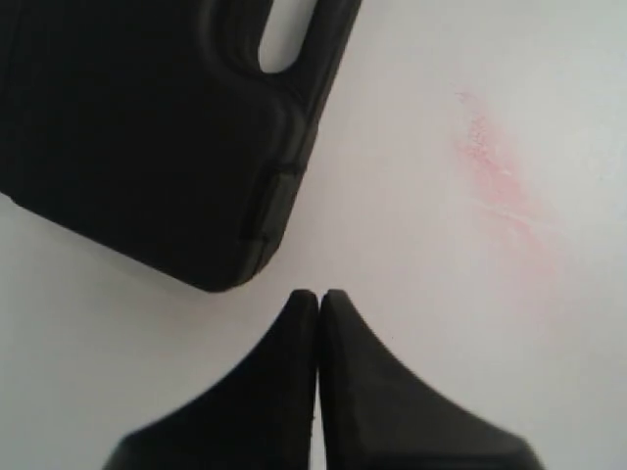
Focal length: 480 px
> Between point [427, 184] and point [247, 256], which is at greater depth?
The more distant is point [427, 184].
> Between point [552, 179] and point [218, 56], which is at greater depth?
The more distant is point [552, 179].
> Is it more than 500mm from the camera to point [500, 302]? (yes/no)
no
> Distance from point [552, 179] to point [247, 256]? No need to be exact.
It's about 133mm.
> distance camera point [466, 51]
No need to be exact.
Roughly 205mm.
